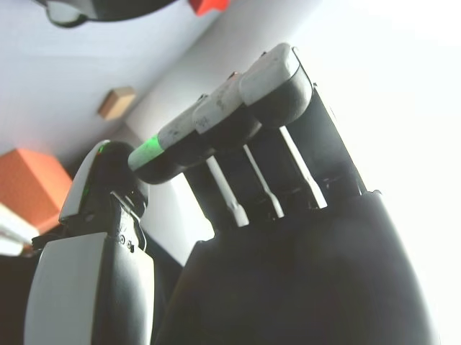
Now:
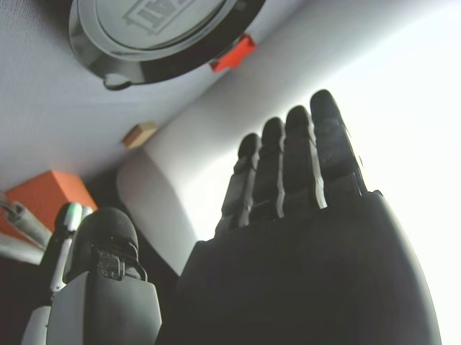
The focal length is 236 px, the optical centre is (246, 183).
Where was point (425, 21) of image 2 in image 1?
out of view
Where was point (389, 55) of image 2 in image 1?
out of view
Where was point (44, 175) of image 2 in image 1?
[9, 154]
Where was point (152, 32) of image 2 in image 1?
out of view
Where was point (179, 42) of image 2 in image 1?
out of view
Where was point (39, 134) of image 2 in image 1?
out of view
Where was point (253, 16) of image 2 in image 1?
out of view
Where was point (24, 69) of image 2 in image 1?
out of view
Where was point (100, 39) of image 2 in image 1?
out of view
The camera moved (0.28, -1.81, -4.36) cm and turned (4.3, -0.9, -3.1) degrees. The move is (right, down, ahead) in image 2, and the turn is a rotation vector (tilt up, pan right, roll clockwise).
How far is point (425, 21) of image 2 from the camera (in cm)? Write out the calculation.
Match in image 1: out of view, so can't triangulate
Depth ≈ 26.6 cm
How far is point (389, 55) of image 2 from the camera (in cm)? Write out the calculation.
Match in image 1: out of view, so can't triangulate
Depth ≈ 29.0 cm
